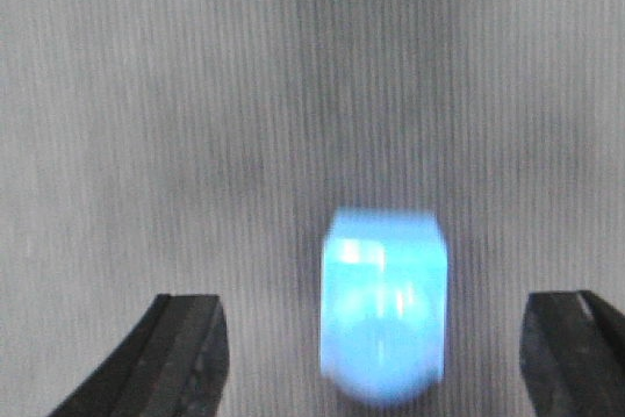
How far does the blurred blue block extend at its longest in cm? Answer in JSON.
Answer:
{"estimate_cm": 5.5}
how wide would u say the blurred blue block is
Report lengths in cm. Answer in JSON.
Answer:
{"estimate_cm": 3.0}
Can you tell how far the blurred blue block is from the camera in cm? Answer in JSON.
Answer:
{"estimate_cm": 13.8}
